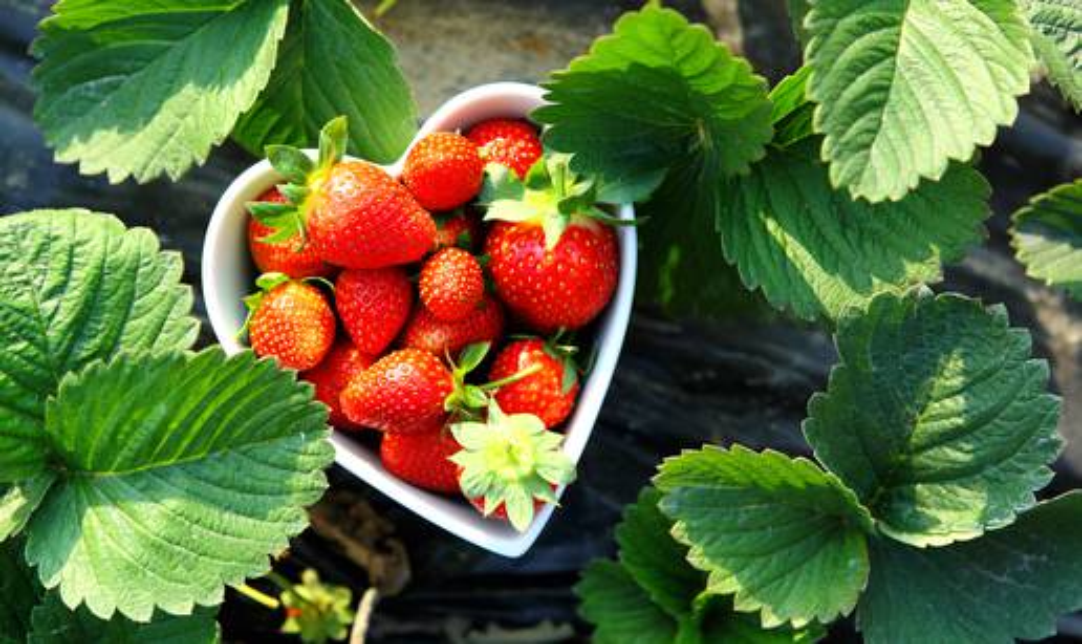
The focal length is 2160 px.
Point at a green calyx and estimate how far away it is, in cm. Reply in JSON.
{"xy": [542, 196], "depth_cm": 54.0}
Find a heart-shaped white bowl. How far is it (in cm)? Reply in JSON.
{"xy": [357, 456], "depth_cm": 54.9}
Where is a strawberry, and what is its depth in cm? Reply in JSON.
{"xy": [347, 206], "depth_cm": 52.7}
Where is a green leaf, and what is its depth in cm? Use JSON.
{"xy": [175, 479], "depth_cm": 53.4}
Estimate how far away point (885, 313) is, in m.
0.546
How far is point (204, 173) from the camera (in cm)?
65.0
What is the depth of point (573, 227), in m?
0.539
